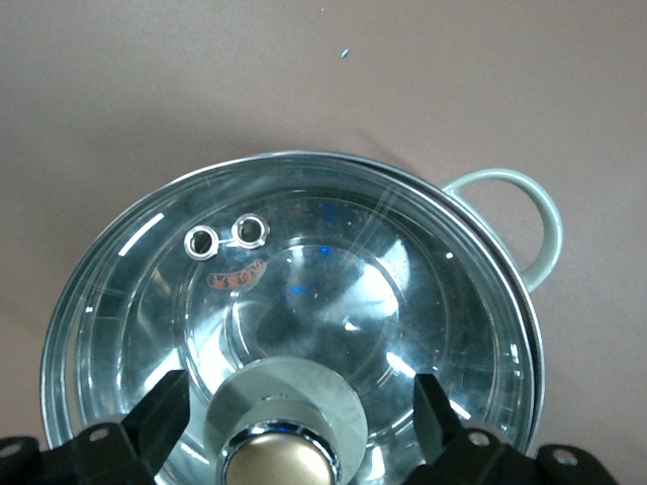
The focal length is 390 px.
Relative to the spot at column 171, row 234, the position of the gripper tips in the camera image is lower.
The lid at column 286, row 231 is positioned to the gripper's left.
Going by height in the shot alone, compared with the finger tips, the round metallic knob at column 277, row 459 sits lower.
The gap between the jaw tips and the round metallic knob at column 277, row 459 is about 35mm.
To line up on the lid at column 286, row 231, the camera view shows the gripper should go up.
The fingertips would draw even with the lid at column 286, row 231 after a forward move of 71mm.
